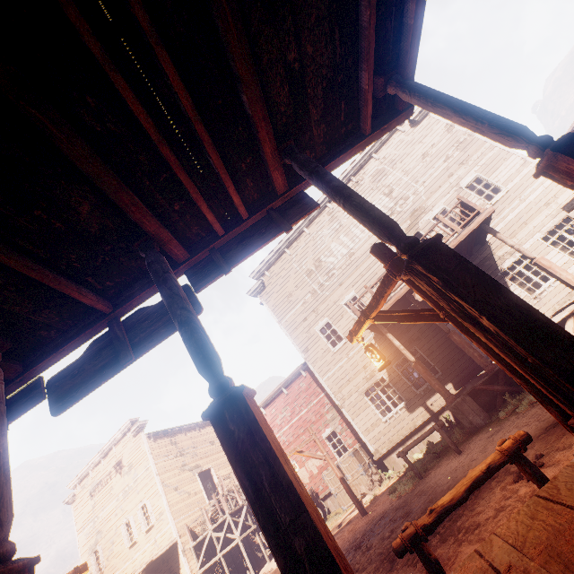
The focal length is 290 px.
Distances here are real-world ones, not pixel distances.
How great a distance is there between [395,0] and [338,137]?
1.43 metres

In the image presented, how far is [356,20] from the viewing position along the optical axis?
9.91 feet

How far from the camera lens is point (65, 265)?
3.04 meters

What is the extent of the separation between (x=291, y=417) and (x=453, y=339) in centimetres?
1181

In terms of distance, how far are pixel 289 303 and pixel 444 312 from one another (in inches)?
552

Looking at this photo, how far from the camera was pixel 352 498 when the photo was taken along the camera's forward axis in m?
10.3

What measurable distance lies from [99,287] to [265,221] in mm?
2202

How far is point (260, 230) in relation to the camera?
3756 millimetres

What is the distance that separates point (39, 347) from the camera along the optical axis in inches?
140

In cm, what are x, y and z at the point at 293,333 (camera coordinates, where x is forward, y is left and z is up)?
(1636, -38, -263)

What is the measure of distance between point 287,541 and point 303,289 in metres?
15.1

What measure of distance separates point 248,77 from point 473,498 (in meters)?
7.38

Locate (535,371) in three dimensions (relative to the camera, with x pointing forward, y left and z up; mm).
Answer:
(1880, -1630, -555)

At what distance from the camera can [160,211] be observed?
10.6ft

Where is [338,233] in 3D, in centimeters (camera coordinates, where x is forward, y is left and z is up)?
(1644, -295, 306)

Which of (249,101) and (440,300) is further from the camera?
(249,101)

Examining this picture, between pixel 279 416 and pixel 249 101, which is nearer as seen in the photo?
pixel 249 101

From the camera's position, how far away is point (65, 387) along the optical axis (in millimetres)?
3375

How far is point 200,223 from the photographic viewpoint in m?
3.65

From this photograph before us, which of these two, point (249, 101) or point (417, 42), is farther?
point (417, 42)

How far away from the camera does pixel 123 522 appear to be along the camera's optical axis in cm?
2047

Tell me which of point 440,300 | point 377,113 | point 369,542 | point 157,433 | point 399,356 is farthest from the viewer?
point 157,433

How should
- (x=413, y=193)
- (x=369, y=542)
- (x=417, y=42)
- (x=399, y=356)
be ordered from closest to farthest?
1. (x=417, y=42)
2. (x=369, y=542)
3. (x=399, y=356)
4. (x=413, y=193)
